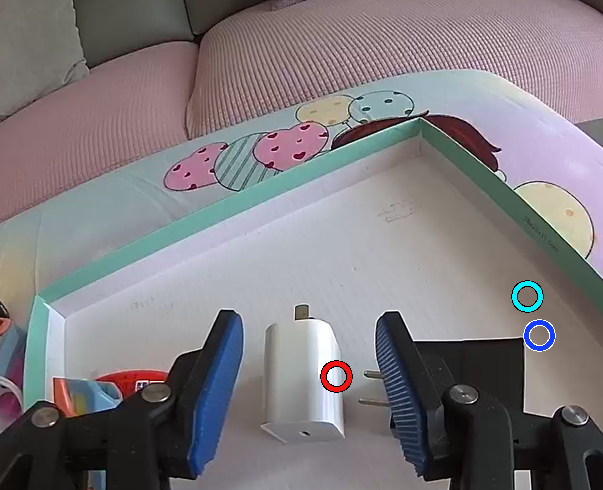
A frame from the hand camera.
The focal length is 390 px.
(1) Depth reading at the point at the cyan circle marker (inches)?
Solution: Looking through the camera, the point at the cyan circle marker is about 6.7 inches away.
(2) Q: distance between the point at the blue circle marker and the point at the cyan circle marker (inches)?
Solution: Between the point at the blue circle marker and the point at the cyan circle marker, the distance is 0.9 inches.
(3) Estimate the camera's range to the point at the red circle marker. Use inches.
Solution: Seen from the camera, the point at the red circle marker lies at a depth of 5.7 inches.
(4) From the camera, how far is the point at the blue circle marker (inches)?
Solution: The point at the blue circle marker sits 6.2 inches from the camera.
